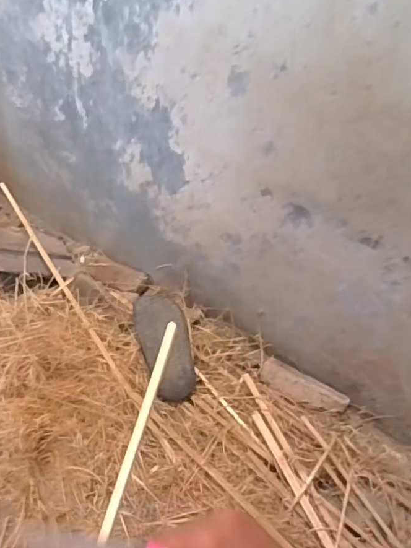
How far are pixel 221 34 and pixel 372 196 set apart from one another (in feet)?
1.281

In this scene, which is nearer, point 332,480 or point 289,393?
point 332,480

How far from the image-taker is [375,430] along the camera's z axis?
1.055 meters

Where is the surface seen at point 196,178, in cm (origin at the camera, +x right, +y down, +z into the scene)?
(-3.3, -19.3, 108.6)

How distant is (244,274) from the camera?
3.664 feet

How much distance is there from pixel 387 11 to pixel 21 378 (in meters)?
0.862

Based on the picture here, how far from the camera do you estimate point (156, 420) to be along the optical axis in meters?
0.922

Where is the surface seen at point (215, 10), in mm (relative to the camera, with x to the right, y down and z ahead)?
(0, -431, 919)

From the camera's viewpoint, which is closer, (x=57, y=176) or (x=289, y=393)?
(x=289, y=393)

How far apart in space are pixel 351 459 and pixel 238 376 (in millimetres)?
299

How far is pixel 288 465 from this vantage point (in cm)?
88.4

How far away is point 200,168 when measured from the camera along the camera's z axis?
107.0 cm

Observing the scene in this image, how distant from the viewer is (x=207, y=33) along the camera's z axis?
942 mm

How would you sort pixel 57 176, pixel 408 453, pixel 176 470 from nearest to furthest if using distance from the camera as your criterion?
pixel 176 470 < pixel 408 453 < pixel 57 176

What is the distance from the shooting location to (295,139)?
919 millimetres

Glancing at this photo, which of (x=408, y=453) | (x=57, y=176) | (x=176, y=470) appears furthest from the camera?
(x=57, y=176)

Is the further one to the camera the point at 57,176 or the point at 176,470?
the point at 57,176

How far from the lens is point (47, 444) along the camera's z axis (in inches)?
34.74

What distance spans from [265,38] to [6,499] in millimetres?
958

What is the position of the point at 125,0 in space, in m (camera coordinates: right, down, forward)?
(-0.173, -0.511, 1.016)

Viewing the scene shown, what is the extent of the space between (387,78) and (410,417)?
2.139 feet

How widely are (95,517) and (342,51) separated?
2.945ft

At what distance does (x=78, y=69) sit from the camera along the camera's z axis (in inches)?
45.41
